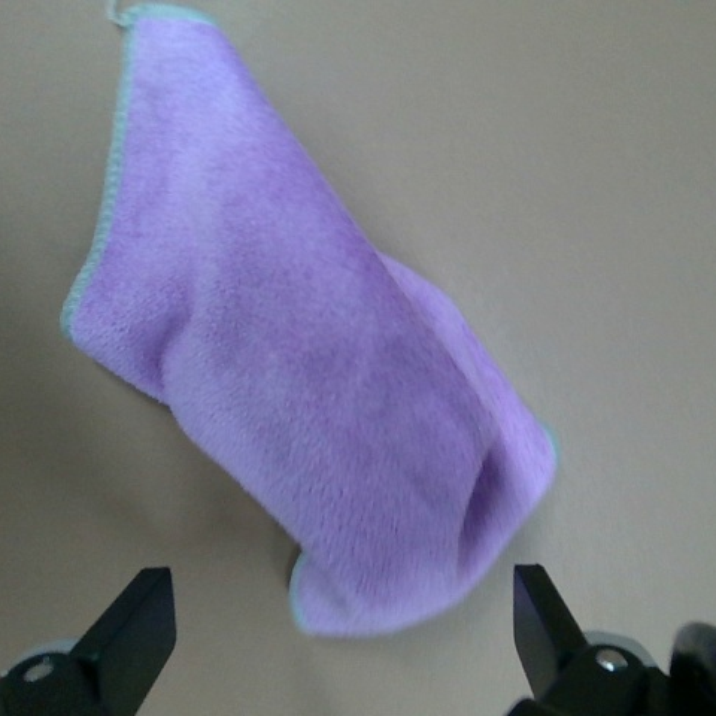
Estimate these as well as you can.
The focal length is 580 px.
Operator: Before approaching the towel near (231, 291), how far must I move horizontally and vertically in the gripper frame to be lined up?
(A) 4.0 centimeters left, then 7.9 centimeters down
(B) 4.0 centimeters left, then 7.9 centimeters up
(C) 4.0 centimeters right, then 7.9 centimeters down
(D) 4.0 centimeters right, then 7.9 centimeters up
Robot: (B)
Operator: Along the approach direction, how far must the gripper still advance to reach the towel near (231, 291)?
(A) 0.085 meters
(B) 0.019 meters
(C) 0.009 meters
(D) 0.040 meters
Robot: (D)
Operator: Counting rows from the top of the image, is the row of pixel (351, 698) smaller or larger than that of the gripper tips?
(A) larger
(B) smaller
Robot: (A)
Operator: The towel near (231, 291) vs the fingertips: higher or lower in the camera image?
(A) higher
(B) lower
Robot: (A)
